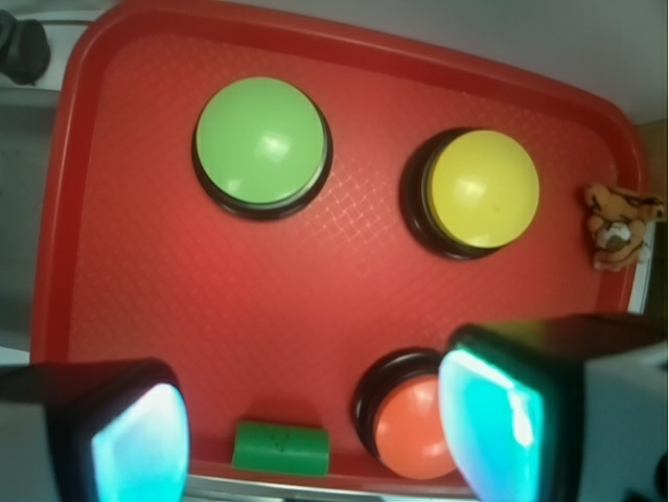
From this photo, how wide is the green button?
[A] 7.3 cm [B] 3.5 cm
A

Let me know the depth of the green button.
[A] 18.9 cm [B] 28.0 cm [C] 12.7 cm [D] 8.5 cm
A

